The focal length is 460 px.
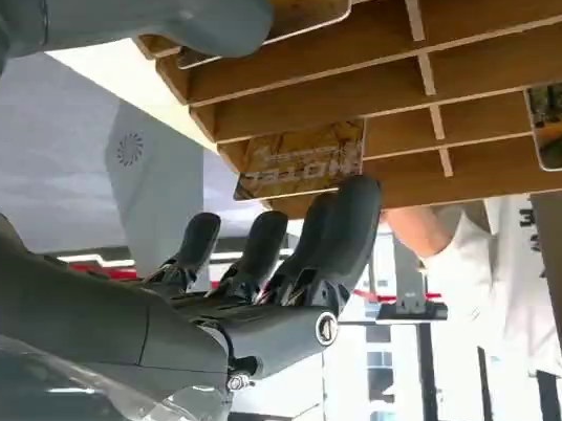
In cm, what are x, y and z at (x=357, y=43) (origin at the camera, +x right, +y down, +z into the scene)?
(2.9, -6.3, 17.1)

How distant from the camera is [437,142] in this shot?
0.20 metres

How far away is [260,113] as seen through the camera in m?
0.21

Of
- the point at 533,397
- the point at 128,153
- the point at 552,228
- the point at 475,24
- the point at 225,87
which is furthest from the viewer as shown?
the point at 533,397

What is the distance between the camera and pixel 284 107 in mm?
204

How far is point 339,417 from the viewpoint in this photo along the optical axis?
16.069ft

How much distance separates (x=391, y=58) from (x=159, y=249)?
3.274 ft

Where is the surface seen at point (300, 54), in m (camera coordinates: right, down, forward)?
(0.008, -0.062, 0.180)

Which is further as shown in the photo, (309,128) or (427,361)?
(427,361)

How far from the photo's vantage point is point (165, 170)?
115.6 cm

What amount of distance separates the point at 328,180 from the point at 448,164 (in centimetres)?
6.7

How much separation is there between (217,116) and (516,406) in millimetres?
5091

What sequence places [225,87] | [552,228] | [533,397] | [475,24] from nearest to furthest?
[475,24] → [225,87] → [552,228] → [533,397]

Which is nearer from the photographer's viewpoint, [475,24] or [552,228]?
[475,24]

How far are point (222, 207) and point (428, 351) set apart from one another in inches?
103.69

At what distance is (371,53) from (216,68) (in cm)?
6.9

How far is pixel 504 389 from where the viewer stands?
4.41m

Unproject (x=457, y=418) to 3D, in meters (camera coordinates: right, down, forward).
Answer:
(1.754, 2.068, 4.495)

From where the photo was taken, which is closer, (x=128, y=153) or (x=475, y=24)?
(x=475, y=24)

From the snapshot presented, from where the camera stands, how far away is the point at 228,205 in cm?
396.0

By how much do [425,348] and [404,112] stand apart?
16.333 feet

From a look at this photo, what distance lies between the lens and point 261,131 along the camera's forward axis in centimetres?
20.6

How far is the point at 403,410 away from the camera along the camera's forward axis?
4.67 m
